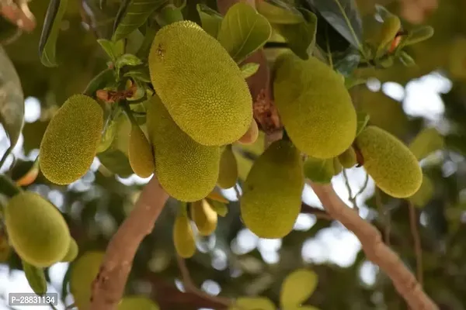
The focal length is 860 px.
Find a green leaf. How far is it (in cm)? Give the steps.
Pixel: (300, 34)
Edge pixels: (297, 55), (304, 9)
Size in the image = sqrt((304 - 297)**2 + (55 - 9)**2) = 47 px
True size ~ 8.0 cm
Depth = focal length * true size / size in the image = 860 * 8.0 / 47 = 146.4 cm
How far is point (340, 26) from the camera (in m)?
1.560
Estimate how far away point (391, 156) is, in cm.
153.5
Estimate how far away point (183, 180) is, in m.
1.297
